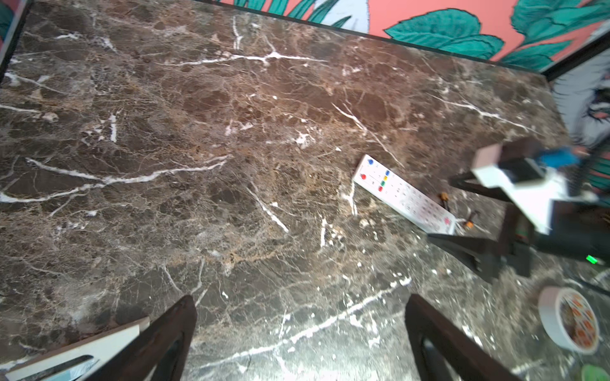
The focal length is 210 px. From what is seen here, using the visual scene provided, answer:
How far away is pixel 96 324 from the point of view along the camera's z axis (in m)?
0.232

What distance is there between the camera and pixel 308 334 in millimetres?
278

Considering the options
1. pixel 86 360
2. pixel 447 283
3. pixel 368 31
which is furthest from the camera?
pixel 368 31

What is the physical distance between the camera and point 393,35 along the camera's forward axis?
510 mm

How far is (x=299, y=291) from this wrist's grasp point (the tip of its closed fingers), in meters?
0.214

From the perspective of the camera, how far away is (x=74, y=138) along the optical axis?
0.909ft

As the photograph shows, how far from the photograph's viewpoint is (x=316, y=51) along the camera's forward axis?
419mm

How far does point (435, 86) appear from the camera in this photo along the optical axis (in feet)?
1.555

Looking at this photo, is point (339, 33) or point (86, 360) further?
point (339, 33)

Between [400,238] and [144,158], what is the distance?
1.306ft

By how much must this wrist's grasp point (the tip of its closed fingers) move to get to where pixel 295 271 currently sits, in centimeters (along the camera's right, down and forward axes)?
(-0.4, 6.3, 20.2)

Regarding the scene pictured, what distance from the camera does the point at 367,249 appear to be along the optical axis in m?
0.331

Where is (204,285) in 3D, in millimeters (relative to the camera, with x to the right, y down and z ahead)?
(-117, 118, 266)

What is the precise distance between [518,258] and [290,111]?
0.345 m

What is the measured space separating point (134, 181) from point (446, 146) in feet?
1.768

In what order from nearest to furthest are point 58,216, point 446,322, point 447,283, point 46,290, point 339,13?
point 446,322 → point 46,290 → point 58,216 → point 447,283 → point 339,13

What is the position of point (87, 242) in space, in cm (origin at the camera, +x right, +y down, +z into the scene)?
(-24.7, 6.5, 25.0)

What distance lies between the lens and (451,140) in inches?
17.29

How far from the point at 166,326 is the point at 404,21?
0.630 meters

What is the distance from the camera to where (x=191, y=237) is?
0.278m

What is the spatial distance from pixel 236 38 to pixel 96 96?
230mm

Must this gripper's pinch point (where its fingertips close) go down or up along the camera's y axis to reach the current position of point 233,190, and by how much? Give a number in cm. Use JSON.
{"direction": "up", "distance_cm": 4.2}

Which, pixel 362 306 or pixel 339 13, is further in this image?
pixel 339 13

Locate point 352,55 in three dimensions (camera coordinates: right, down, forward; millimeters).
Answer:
(111, -246, 439)

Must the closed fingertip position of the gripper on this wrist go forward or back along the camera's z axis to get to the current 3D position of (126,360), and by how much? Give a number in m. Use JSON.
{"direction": "back", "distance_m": 0.032}

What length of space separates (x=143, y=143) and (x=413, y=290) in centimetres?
44.2

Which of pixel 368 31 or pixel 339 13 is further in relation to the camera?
pixel 368 31
